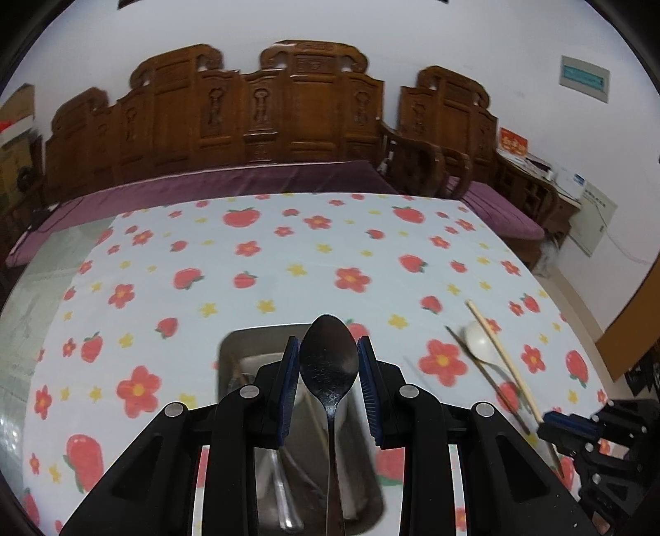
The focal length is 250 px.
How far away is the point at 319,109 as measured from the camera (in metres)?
1.008

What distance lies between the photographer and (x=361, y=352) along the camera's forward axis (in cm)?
10.8

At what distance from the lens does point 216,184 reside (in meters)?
0.887

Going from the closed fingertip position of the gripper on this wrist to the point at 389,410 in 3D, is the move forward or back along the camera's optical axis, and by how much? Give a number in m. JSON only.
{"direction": "back", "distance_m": 0.057}

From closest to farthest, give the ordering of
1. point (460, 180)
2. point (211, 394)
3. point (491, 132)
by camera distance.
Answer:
point (211, 394) < point (460, 180) < point (491, 132)

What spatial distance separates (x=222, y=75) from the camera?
0.820 m

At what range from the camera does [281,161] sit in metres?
1.095

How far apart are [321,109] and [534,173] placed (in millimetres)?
1382

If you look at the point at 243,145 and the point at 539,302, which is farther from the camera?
the point at 243,145

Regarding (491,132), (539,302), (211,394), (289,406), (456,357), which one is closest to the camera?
(289,406)

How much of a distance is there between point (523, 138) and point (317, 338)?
195.1 cm

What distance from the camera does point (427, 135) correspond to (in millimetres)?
1148

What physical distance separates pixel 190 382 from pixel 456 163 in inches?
40.42

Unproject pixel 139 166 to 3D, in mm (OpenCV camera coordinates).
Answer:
(-970, -583, 928)

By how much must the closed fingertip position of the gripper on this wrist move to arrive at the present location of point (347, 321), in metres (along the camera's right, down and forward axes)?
(0.024, 0.020, 0.202)

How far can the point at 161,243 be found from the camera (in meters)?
0.418

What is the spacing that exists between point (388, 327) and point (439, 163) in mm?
613

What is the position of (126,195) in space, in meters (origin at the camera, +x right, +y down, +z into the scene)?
(-0.919, -0.385, 0.824)

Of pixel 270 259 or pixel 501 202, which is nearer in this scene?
pixel 270 259

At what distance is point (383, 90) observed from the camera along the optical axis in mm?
988

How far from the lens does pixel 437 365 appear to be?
29.1 centimetres

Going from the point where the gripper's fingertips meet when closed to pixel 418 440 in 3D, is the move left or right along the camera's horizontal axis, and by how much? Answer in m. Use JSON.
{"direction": "right", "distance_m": 0.025}

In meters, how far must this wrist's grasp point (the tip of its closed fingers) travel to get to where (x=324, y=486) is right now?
0.167

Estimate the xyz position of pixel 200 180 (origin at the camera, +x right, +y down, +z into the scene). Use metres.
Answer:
(-0.544, -0.420, 0.912)

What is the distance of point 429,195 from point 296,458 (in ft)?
2.629

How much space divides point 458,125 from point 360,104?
0.600m

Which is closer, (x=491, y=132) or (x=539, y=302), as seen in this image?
(x=539, y=302)
